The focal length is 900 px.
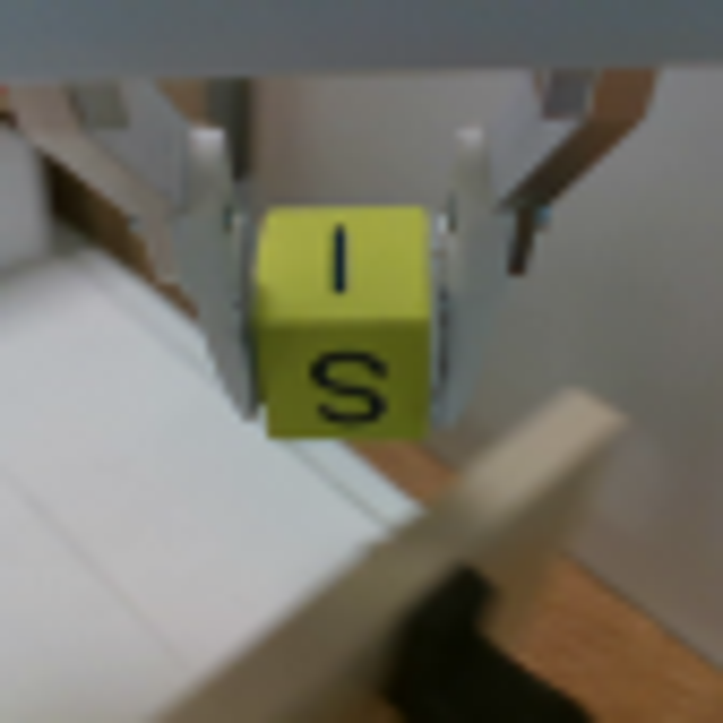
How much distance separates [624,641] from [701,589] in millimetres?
37

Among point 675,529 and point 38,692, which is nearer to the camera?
point 38,692

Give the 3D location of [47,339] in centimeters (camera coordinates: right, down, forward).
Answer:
(-11.6, -0.8, 32.6)

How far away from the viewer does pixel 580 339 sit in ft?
1.15

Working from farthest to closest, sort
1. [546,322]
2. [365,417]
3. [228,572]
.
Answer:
[546,322], [228,572], [365,417]

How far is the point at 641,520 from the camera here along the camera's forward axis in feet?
1.23

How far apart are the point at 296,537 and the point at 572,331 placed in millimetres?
142

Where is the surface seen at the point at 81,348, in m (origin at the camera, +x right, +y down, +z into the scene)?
(-0.103, -0.005, 0.325)

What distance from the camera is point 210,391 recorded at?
31.9cm

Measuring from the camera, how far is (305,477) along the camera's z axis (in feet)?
0.97

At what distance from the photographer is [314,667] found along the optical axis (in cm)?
16.5

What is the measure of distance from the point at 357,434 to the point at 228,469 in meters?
0.10

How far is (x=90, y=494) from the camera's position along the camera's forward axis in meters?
0.28

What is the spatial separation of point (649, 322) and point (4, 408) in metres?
0.22

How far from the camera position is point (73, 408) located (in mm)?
304

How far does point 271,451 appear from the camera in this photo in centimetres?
30.3

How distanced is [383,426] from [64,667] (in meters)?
0.11

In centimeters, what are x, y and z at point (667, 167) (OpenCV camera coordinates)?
(9.6, -6.3, 29.5)

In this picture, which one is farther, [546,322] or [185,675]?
[546,322]

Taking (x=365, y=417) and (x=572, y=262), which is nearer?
(x=365, y=417)

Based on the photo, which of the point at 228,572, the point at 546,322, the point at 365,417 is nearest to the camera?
the point at 365,417

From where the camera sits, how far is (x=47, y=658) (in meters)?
0.24

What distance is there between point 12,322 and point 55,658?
13.6 centimetres
